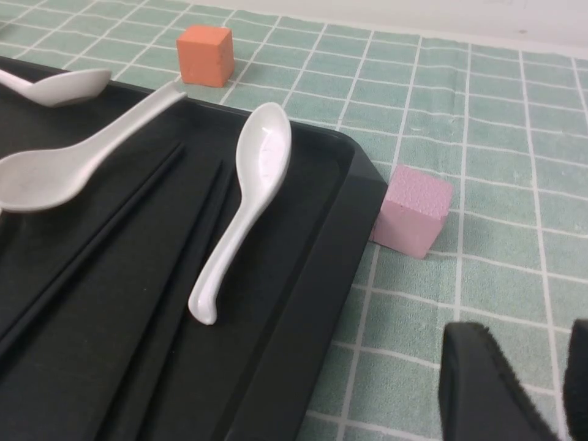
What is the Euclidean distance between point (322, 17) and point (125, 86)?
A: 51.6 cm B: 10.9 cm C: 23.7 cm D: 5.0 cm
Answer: C
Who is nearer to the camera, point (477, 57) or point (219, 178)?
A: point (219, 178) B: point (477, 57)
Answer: A
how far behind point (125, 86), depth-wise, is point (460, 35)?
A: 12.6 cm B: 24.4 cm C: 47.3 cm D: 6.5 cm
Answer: A
